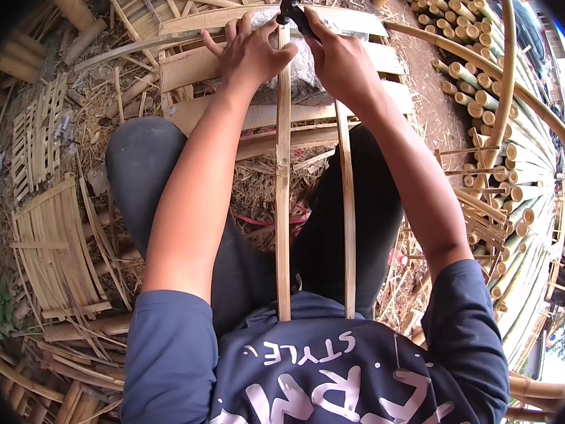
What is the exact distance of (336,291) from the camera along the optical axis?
1.238 feet

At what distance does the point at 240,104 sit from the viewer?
0.788 feet

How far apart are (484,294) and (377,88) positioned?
0.282 m

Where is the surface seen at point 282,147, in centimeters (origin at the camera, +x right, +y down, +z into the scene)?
(0.0, -8.9, 29.1)

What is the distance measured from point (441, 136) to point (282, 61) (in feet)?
3.935

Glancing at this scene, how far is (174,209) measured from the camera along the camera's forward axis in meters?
0.198

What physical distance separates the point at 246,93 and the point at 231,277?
27.1cm

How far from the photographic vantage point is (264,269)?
1.323ft

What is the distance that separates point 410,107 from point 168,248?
0.602 meters

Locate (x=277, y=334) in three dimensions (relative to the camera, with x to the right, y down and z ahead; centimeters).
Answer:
(-0.8, 17.5, 27.5)

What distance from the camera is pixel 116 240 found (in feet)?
1.875

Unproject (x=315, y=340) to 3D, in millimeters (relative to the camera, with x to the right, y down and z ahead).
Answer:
(46, 181, 265)

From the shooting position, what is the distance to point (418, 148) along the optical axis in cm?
21.7

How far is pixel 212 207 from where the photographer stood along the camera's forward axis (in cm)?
23.1

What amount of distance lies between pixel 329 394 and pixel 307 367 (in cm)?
6.7

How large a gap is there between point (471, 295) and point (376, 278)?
20.9cm

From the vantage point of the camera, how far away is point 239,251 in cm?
35.7

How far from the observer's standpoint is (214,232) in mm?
236
